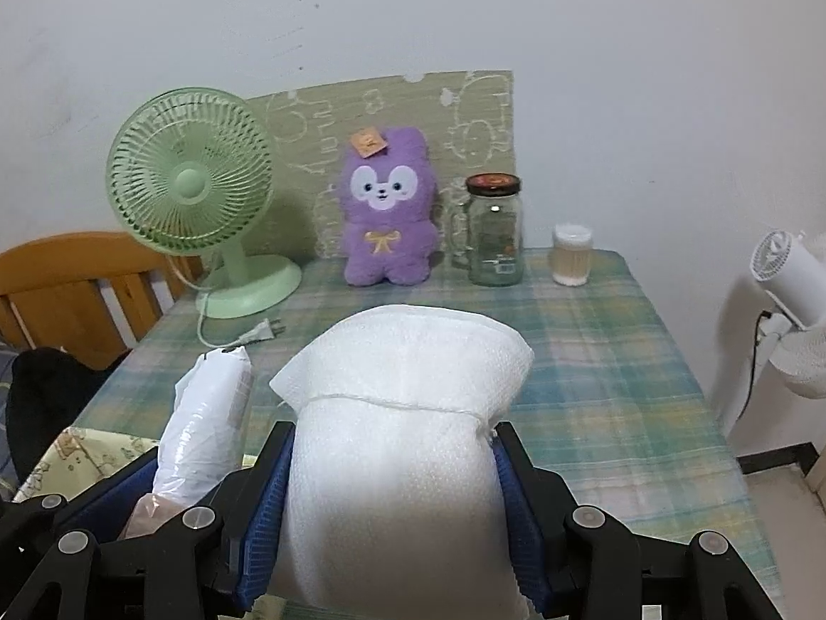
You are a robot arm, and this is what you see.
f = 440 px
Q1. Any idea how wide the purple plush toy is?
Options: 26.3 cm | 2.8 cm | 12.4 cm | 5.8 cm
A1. 12.4 cm

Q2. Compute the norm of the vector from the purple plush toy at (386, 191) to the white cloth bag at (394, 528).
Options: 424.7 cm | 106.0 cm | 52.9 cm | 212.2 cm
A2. 52.9 cm

